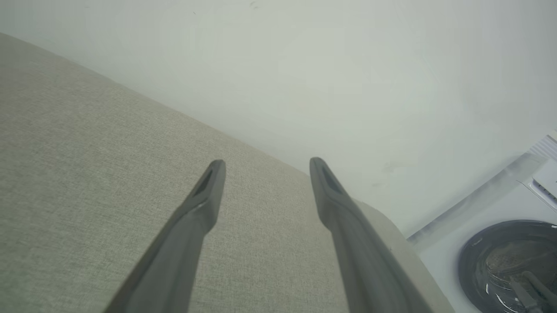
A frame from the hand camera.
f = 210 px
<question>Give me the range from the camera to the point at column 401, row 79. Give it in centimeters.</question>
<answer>66.1 cm</answer>
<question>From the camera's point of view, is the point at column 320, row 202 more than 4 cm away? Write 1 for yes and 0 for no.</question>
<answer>1</answer>
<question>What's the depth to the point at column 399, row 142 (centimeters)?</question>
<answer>79.1 cm</answer>
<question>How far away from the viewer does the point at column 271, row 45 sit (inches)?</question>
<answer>21.6 in</answer>
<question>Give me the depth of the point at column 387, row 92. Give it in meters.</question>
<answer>0.675 m</answer>
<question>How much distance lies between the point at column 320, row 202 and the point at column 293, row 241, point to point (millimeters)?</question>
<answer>255 mm</answer>
